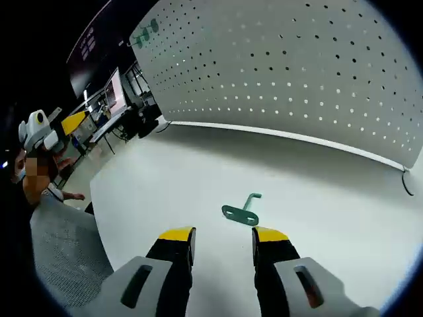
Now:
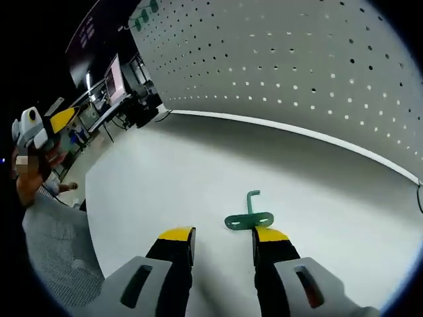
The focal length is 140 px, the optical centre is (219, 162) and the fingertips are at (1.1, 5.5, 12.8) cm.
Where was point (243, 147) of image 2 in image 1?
[241, 152]
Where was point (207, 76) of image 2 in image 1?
[205, 91]
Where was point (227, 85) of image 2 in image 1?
[224, 99]
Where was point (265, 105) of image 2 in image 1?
[261, 116]
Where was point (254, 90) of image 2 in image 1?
[249, 103]
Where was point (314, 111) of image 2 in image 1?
[307, 119]
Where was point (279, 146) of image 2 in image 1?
[274, 150]
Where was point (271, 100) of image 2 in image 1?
[268, 110]
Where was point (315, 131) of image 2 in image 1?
[308, 135]
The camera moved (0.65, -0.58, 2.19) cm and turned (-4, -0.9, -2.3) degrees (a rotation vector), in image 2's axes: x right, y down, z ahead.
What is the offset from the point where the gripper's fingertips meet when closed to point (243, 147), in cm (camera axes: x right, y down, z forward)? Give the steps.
Match in image 1: (241, 152)
Lens distortion: small
With the camera's turn undone = (241, 152) rotated by (4, 0.9, 2.3) degrees = (244, 143)
Parallax in y = 143 - 147 = -4 px, too small to triangulate
Estimated depth ≈ 20.6 cm
Right of the camera = (x - centre x) × depth / focal length = (243 - 219) × 20.6 / 140 = 3.5 cm
Down from the camera = (y - centre y) × depth / focal length = (147 - 162) × 20.6 / 140 = -2.2 cm
From the fingertips = (right, down, depth) - fingertips = (3.5, -2.2, 20.6) - (1.1, 5.5, 12.8) = (2.4, -7.7, 7.8) cm
Between the fingers? no
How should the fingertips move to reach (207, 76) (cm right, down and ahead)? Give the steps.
Match in image 1: (205, 91)
Lens distortion: too large to triangulate
Estimated depth ≈ 22.5 cm
Right of the camera ≈ -2.2 cm
Down from the camera ≈ -16.0 cm
From the fingertips = (right, down, depth) - fingertips = (-2.2, -16.0, 22.5) - (1.1, 5.5, 12.8) = (-3.3, -21.5, 9.7) cm
Between the fingers? no
